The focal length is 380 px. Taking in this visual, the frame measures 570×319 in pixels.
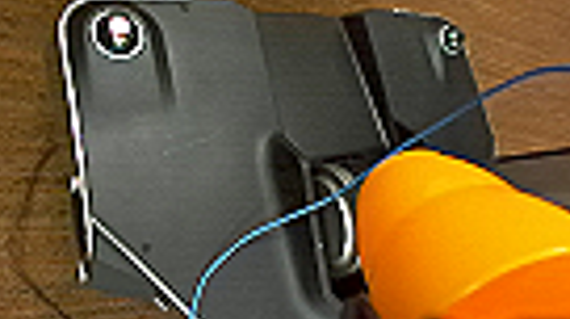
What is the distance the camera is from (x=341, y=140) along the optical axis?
1.825 ft

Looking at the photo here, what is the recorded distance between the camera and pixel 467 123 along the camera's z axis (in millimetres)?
641

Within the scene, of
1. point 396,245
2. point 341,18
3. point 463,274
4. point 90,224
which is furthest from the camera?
point 341,18

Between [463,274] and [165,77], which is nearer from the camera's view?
[463,274]

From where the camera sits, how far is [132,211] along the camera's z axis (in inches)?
15.79

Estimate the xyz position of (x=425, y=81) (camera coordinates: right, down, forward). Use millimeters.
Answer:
(235, -130, 620)

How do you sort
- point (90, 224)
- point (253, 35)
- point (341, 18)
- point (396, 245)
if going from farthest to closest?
point (341, 18), point (253, 35), point (90, 224), point (396, 245)

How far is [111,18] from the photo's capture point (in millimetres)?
422

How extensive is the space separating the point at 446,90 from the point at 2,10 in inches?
27.11

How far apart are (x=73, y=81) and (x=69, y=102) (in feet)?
0.07

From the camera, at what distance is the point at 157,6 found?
45.7cm

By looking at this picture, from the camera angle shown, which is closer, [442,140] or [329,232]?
[329,232]

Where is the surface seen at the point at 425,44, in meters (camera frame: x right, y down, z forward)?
(0.242, -0.199, 0.638)

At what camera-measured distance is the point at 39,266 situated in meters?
0.57

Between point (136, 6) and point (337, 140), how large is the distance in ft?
1.01

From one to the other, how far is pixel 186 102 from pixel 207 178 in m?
0.09

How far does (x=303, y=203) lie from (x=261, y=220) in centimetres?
5.4

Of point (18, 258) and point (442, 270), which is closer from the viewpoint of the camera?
point (442, 270)

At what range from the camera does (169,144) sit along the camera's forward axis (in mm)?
429

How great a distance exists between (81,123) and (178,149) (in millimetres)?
96

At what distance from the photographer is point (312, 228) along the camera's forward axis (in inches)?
16.62

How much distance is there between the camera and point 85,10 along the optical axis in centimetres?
42.0

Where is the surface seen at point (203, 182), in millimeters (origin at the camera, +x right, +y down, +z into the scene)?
(-90, 26, 431)
